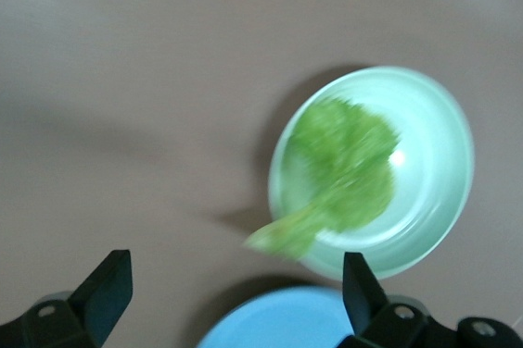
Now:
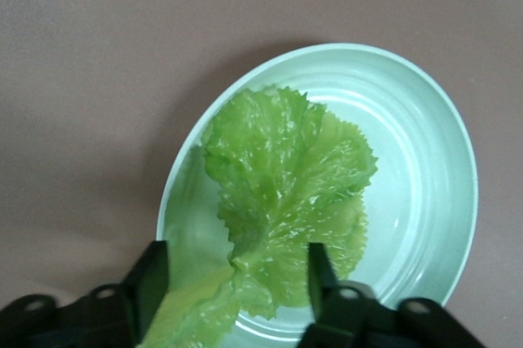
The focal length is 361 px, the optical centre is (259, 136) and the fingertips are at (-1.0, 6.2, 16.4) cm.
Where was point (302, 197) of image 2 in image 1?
[350, 163]
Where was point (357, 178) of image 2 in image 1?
[383, 149]
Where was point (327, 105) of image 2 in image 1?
[362, 104]
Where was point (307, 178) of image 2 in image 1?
[352, 151]
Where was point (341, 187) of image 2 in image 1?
[374, 155]
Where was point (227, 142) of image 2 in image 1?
[304, 134]
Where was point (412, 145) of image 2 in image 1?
[421, 125]
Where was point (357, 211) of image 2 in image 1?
[385, 170]
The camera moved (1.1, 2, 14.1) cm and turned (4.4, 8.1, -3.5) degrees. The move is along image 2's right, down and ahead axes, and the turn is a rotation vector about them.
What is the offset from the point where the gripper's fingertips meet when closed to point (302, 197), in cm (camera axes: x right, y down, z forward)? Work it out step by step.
Match in image 1: (350, 163)
Lens distortion: small
With the camera's turn undone = (350, 163) rotated by (-4.4, -8.1, 3.5) degrees = (295, 194)
Parallax in x = 295 - 302 = -7 px, too small to triangulate
Depth: about 17.0 cm
Right of the camera = (x - centre x) * depth / focal length = (302 - 259) * 17.0 / 361 = 2.0 cm
Down from the camera = (y - centre y) * depth / focal length = (197 - 136) * 17.0 / 361 = 2.9 cm
From the fingertips = (right, down, depth) - fingertips = (2.0, 2.9, 17.0) - (-1.0, 6.2, 16.4) = (3.0, -3.3, 0.6) cm
Would closing now pinch that exact spot? no
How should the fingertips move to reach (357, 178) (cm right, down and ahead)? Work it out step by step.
Match in image 1: (383, 149)
Lens distortion: small
With the camera's turn undone = (383, 149) rotated by (-4.4, -8.1, 3.5) degrees = (327, 182)
Parallax in x = 327 - 357 = -30 px
Pixels from centre = 327 - 259 = 68 px
Depth = (focal length * move right - pixels from centre * move ahead) / parallax = (361 * 1.1 - 68 * 14.1) / (-30) = (397.1 - 958.8) / (-30) = -561.7 / (-30) = 18.7 cm
Right of the camera = (x - centre x) * depth / focal length = (357 - 259) * 18.7 / 361 = 5.1 cm
Down from the camera = (y - centre y) * depth / focal length = (178 - 136) * 18.7 / 361 = 2.2 cm
From the fingertips = (right, down, depth) - fingertips = (5.1, 2.2, 18.7) - (-1.0, 6.2, 16.4) = (6.1, -4.0, 2.3) cm
Would closing now pinch that exact spot? no
